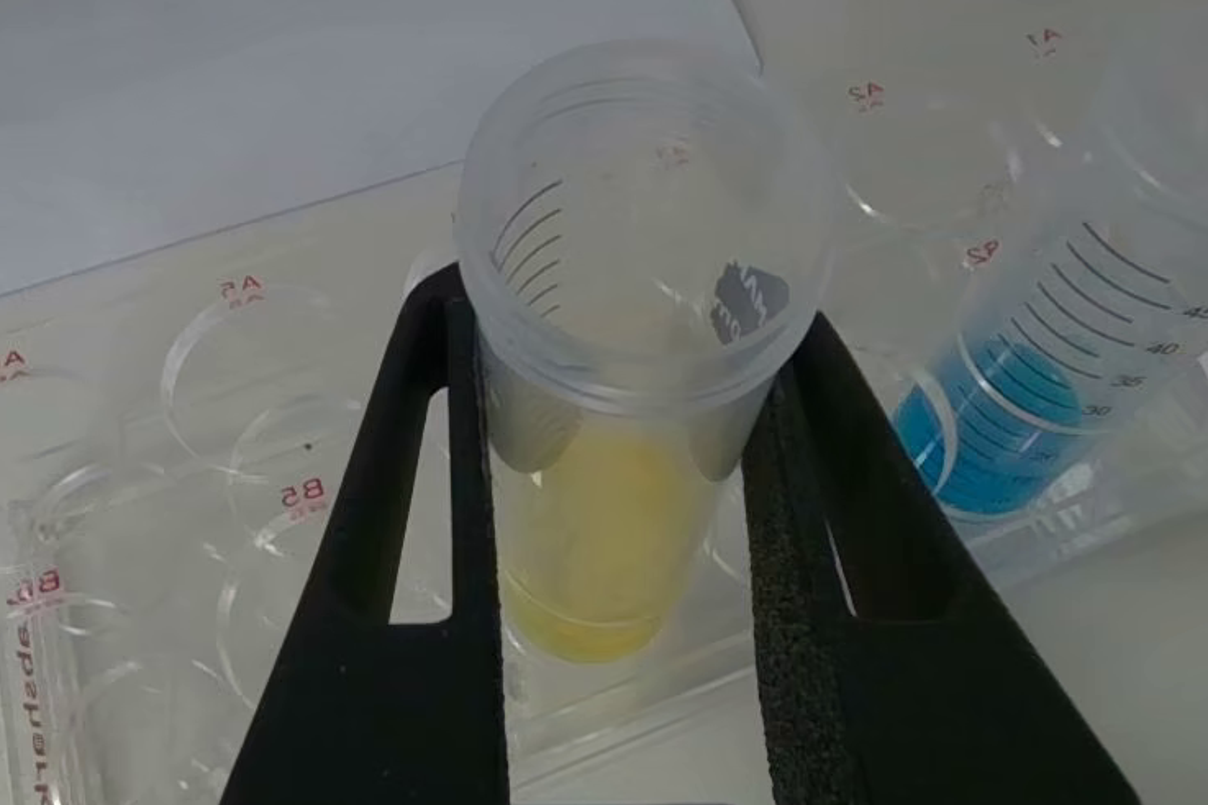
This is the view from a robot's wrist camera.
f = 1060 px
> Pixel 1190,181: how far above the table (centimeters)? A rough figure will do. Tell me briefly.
Pixel 1190,181 is 12 cm above the table.
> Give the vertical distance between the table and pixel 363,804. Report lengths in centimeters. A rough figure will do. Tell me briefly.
Measured up from the table, pixel 363,804 is at 14 cm.
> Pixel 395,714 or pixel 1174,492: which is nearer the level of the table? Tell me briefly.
The one that's lower is pixel 1174,492.
